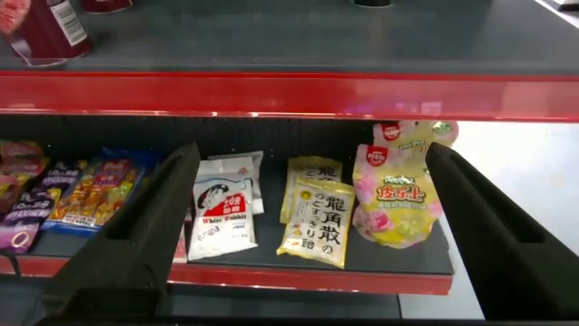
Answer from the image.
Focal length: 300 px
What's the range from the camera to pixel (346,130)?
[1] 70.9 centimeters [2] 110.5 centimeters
[1]
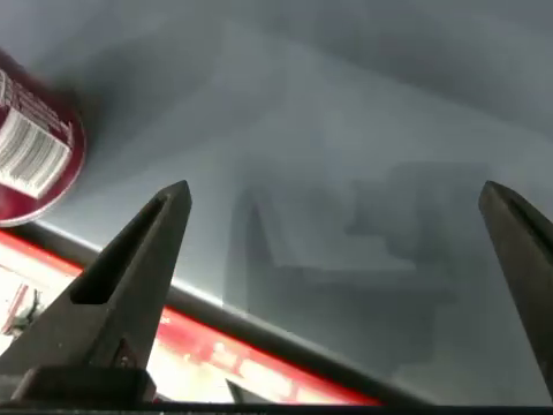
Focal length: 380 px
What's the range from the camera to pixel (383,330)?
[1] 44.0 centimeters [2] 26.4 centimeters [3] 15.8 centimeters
[3]
